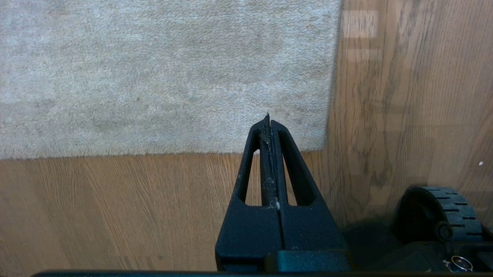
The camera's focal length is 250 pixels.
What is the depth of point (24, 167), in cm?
54.0
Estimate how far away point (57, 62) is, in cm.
43.0
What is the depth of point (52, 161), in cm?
52.7
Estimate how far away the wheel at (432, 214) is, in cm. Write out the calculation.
True span ~ 14.8 cm
Opposite edges: (395, 215), (476, 213)
Span in the image = sqrt((476 - 395)**2 + (215 - 213)**2) = 81 px
Depth = focal length * true span / span in the image = 250 * 14.8 / 81 = 45.7 cm
